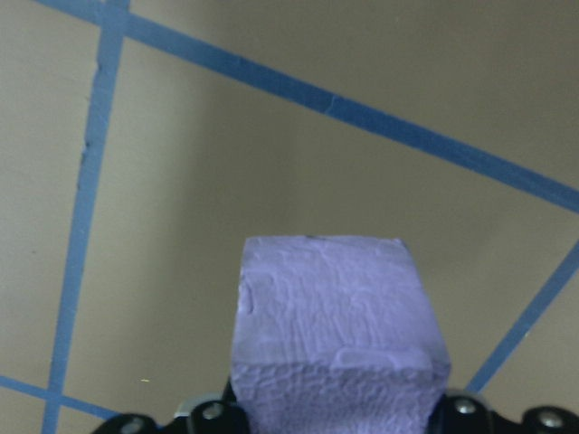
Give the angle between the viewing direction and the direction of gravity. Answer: 26°
